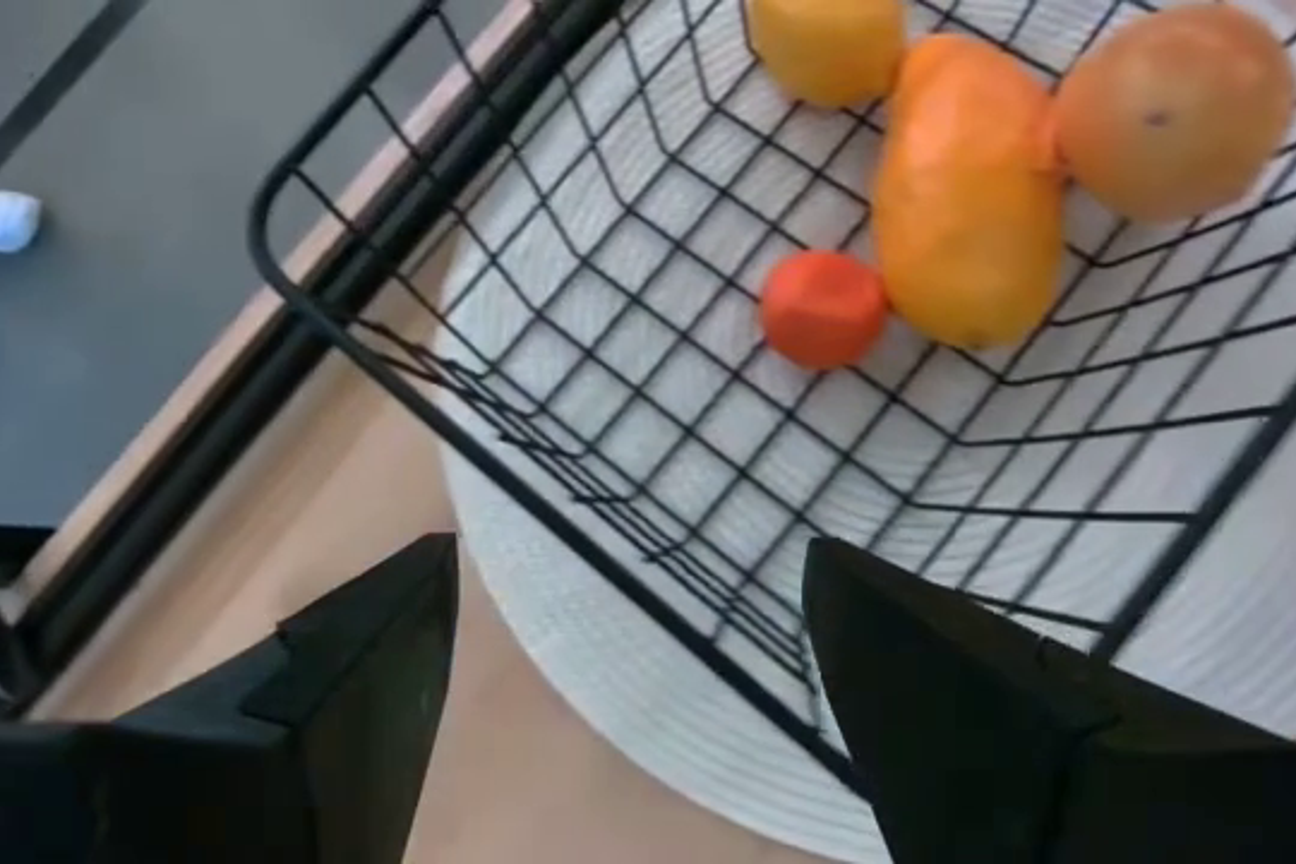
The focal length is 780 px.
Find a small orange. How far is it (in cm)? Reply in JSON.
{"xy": [824, 296], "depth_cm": 26.3}
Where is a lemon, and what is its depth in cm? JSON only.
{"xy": [824, 39], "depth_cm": 27.9}
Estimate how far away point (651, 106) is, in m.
0.310
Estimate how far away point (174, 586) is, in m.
0.321
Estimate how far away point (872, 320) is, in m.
0.261
